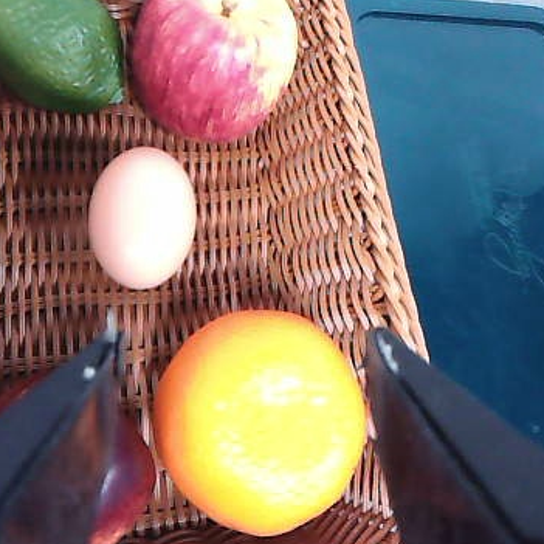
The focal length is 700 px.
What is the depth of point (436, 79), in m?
0.410
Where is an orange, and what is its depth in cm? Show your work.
Pixel: (261, 420)
Edge pixels: (206, 326), (316, 517)
Apparent span = √((316 − 206)² + (517 − 326)²) = 220 px
Actual span ≈ 7.5 cm
Depth = focal length × actual span / apparent span = 700 × 7.5 / 220 = 23.9 cm
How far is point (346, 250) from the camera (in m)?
0.300
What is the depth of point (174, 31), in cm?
27.9
